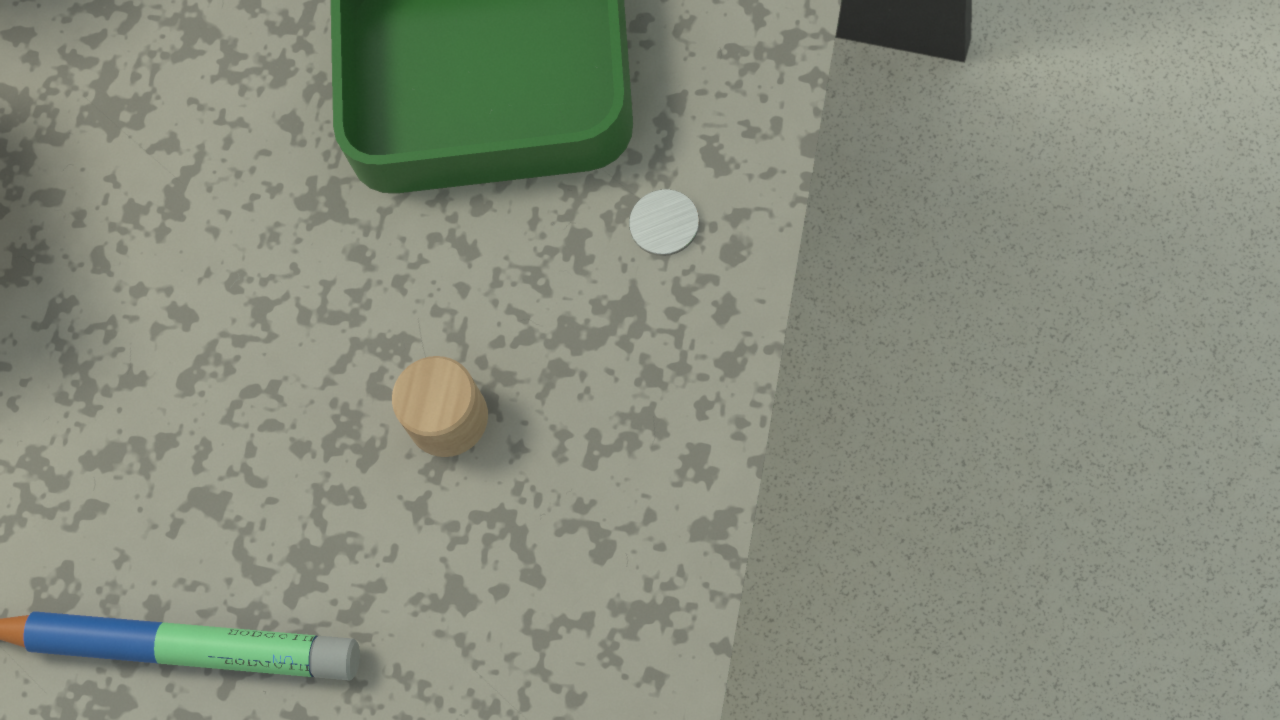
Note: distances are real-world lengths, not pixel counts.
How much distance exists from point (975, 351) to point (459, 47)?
2.640 ft

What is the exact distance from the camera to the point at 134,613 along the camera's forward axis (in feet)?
2.488

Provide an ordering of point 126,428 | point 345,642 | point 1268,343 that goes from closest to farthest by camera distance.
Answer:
point 345,642, point 126,428, point 1268,343

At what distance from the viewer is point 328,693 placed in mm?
740

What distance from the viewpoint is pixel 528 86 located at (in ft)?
2.639

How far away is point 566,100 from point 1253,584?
832 millimetres

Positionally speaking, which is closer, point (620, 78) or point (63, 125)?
point (620, 78)

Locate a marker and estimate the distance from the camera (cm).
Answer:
[184,644], 73.8 cm

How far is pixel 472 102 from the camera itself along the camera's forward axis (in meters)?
0.805

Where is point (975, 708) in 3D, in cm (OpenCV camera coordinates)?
(21.8, 22.6, 147.1)

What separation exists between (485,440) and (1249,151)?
960mm

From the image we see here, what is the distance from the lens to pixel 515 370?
2.529 feet

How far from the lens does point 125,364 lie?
2.593 feet

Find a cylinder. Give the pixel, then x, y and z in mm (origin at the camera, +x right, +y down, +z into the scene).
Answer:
(440, 406), at (-65, 15, 743)

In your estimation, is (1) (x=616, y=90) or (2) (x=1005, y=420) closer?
(1) (x=616, y=90)

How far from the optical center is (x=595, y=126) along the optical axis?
772mm

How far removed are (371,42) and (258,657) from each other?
0.751ft

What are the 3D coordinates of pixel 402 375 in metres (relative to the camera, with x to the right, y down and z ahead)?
(-0.078, 0.005, 0.749)

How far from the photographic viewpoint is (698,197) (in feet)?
2.573
